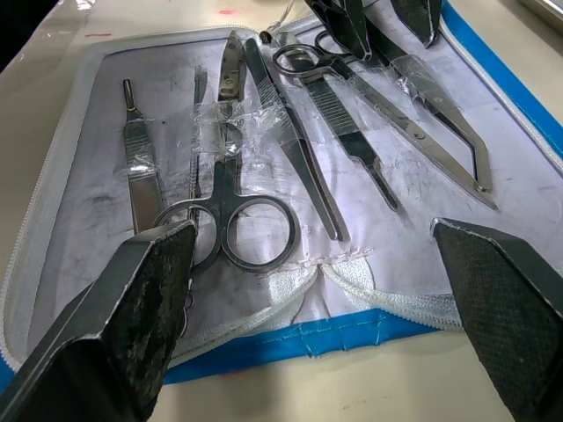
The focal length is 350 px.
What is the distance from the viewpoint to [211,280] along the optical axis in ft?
0.332

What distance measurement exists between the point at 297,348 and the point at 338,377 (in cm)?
1.2

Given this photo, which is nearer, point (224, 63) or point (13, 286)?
point (13, 286)

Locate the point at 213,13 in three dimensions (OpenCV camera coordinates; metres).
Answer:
(-0.040, -0.118, 0.209)

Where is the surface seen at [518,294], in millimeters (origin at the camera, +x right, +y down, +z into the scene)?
(47, 17, 67)

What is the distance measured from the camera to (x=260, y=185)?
0.394ft

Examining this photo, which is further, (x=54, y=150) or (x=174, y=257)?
(x=54, y=150)

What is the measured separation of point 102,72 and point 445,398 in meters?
0.195

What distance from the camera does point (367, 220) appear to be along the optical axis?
0.109m

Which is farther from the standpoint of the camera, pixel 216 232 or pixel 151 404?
pixel 216 232

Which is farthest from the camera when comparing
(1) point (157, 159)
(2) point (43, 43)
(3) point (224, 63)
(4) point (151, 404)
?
(2) point (43, 43)

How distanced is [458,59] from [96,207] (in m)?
0.165

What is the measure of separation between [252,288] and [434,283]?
50 millimetres

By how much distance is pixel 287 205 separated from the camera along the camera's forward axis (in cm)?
11.4

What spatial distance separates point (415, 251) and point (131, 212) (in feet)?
0.300

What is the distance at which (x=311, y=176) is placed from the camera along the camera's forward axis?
0.120 metres

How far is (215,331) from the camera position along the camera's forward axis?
91 mm

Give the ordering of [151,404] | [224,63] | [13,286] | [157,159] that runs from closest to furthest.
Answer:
[151,404], [13,286], [157,159], [224,63]

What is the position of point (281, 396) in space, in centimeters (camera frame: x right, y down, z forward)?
(0.0, 4.5, 8.2)

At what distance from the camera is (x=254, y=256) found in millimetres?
105

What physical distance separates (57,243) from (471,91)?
0.541 ft

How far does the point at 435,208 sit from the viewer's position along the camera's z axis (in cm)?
10.9

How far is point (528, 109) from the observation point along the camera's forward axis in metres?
0.128
